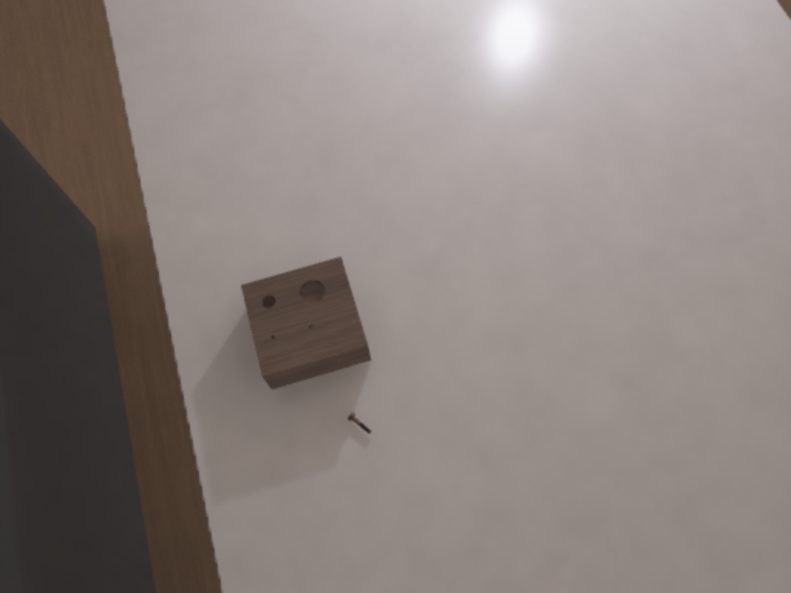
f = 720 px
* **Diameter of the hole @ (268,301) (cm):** 2
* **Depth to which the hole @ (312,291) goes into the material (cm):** 1
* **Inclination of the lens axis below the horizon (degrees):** 67
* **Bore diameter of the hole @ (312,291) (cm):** 3
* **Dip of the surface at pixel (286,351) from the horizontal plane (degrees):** 0
